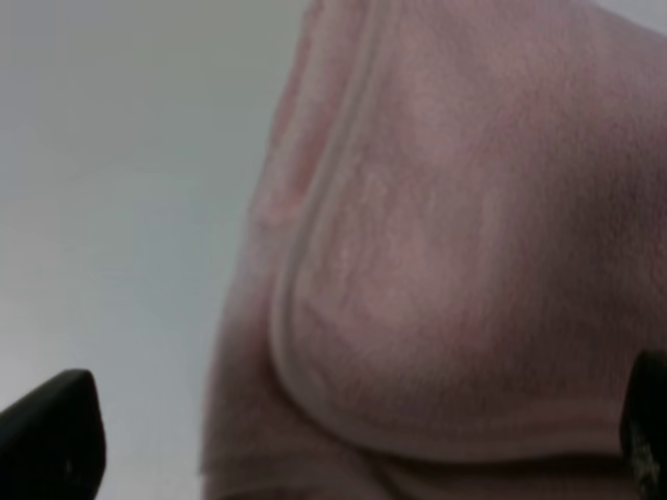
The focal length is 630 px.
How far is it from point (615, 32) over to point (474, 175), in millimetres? 61 millimetres
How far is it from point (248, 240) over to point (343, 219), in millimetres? 31 millimetres
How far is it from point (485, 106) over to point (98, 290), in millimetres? 130 millimetres
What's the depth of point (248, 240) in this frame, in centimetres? 20.1 centimetres
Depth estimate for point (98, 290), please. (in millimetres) 195 millimetres
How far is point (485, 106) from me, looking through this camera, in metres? 0.193 metres
